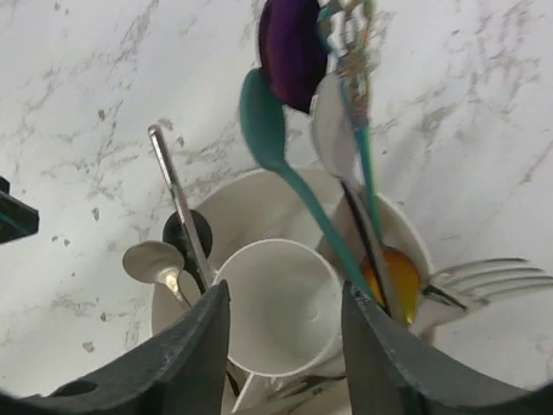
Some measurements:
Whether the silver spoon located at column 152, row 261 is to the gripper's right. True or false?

False

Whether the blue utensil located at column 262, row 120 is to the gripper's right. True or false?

False

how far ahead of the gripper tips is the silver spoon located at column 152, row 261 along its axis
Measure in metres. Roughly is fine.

Something like 0.07 metres.

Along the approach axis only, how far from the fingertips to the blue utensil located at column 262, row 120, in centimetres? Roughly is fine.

Approximately 9 centimetres.

